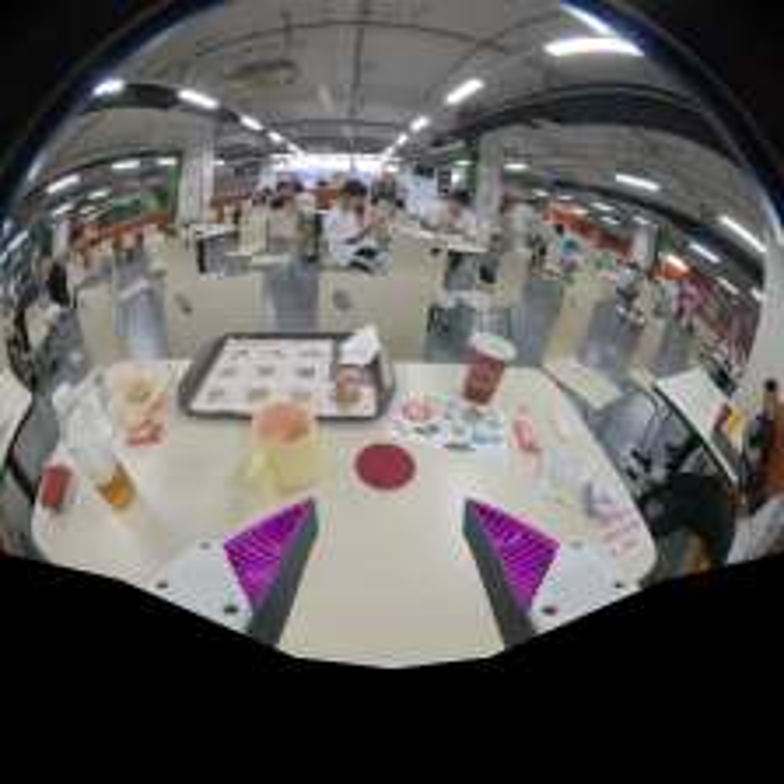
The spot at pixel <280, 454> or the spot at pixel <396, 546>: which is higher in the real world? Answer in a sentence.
Of the spot at pixel <280, 454> and the spot at pixel <396, 546>, the spot at pixel <280, 454> is higher.

